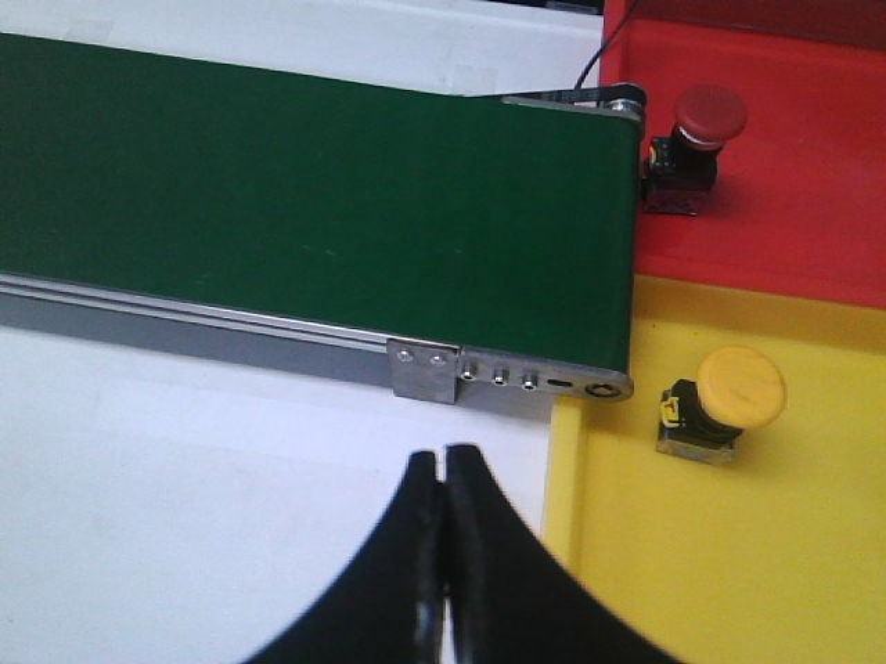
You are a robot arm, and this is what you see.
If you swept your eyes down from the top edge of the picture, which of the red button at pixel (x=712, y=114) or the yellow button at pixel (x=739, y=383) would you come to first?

the red button

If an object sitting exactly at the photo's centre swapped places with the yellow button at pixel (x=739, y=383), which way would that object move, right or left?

right

